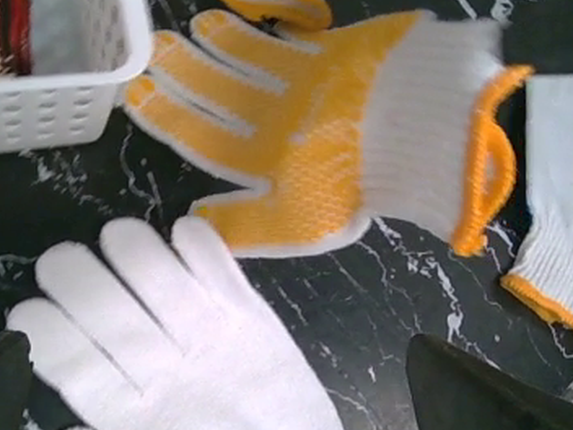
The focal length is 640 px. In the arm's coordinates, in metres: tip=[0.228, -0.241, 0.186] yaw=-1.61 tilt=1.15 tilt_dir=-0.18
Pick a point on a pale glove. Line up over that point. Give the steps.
Pale glove: pixel (350, 124)
Where the gripper would land: (118, 393)
Gap right in the image ~ 0.071 m
Gap up in the image ~ 0.098 m
Image right, in the arm's axes = (cos(yaw), sin(yaw)) = (cos(-1.61), sin(-1.61)) = (-0.039, -0.999)
Image up, in the arm's axes = (-sin(yaw), cos(yaw)) = (0.999, -0.039)
Move = gap right * image right + gap up * image up = 0.071 * (-0.039, -0.999) + 0.098 * (0.999, -0.039) = (0.095, -0.075) m
Goal = tip + move = (0.228, -0.241) + (0.095, -0.075) = (0.323, -0.316) m
Distance to move = sqrt(0.095**2 + (-0.075)**2) = 0.121 m
Lined up to begin with (within 0.02 m)? 0.121 >= 0.02, so no
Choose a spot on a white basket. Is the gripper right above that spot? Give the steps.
White basket: pixel (90, 33)
Where the gripper would land: (118, 393)
Gap right in the image ~ -0.026 m
Gap up in the image ~ 0.175 m
Image right, in the arm's axes = (cos(yaw), sin(yaw)) = (cos(-1.61), sin(-1.61)) = (-0.039, -0.999)
Image up, in the arm's axes = (-sin(yaw), cos(yaw)) = (0.999, -0.039)
Move = gap right * image right + gap up * image up = -0.026 * (-0.039, -0.999) + 0.175 * (0.999, -0.039) = (0.176, 0.019) m
Goal = tip + move = (0.228, -0.241) + (0.176, 0.019) = (0.404, -0.222) m
Distance to move = sqrt(0.176**2 + 0.019**2) = 0.177 m
Lined up (within 0.02 m)? 0.177 >= 0.02, so no
